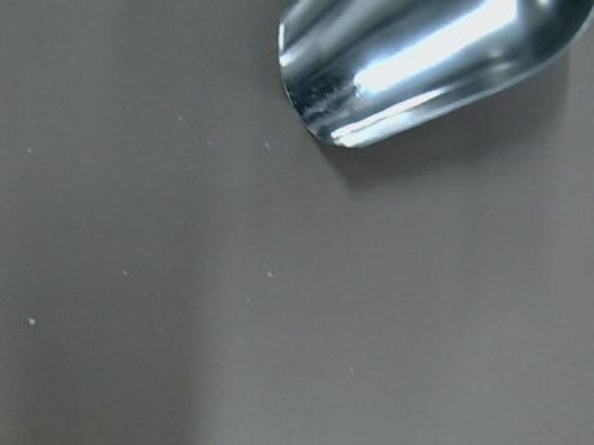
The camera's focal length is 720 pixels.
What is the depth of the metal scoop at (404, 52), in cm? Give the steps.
Actual size ≈ 12.4 cm
Edge pixels: (280, 52), (560, 52)
Apparent size = 560 - 280 = 280 px
Depth = focal length × actual size / apparent size = 720 × 12.4 / 280 = 31.9 cm
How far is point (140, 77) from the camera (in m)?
0.35
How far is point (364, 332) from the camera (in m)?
0.35
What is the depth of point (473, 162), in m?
0.35
